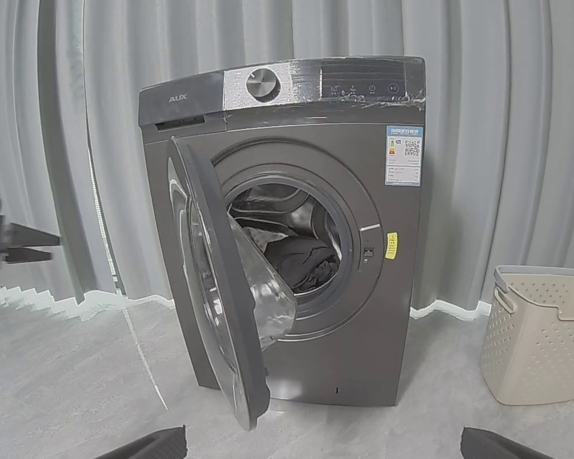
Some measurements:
> Which is farther out, the point at (469, 256) or the point at (216, 224)?
the point at (469, 256)
> Checking: how far is the washing machine at (373, 346) from my camera right now? Roughly is fine. Not visible? Then just say "absent".
639 millimetres
